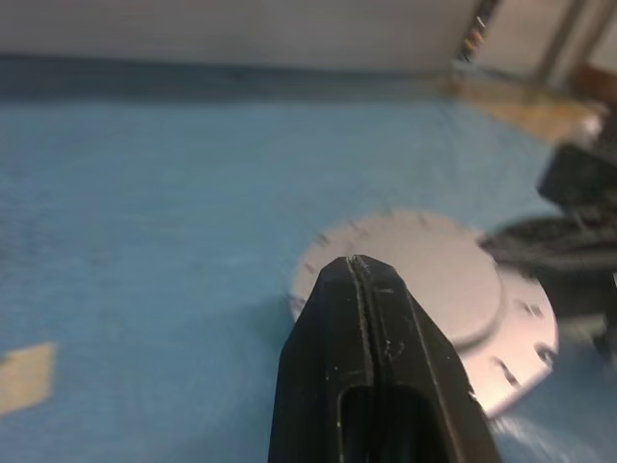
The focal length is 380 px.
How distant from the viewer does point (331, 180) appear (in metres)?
0.302

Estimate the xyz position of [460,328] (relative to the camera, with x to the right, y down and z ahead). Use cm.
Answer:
(4.5, 2.8, 11.0)

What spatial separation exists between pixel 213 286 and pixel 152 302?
0.028 meters

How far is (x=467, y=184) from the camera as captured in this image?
1.108ft

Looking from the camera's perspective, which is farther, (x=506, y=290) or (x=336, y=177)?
(x=336, y=177)

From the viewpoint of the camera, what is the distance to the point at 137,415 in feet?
0.421

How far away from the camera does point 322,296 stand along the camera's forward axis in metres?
0.075

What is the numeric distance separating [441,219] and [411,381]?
102mm

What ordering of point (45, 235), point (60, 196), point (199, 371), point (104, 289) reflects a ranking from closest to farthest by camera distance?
1. point (199, 371)
2. point (104, 289)
3. point (45, 235)
4. point (60, 196)

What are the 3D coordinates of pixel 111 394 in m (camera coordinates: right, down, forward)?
(-0.069, 0.057, 0.133)

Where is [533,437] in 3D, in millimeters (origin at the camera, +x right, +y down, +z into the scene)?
(84, 76, 140)

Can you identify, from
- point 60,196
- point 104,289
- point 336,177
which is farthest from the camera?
point 336,177

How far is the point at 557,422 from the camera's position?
0.485ft

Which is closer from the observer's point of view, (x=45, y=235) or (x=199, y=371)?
(x=199, y=371)

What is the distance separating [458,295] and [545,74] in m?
1.172

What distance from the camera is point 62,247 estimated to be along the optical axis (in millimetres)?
191

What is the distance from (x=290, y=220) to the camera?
244 mm

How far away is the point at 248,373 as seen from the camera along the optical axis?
0.485ft

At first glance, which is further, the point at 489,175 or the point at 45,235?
the point at 489,175

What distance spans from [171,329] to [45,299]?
5.7 cm

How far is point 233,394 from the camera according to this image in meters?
0.140

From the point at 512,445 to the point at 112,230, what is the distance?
0.693 feet

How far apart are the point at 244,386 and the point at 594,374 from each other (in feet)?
0.518
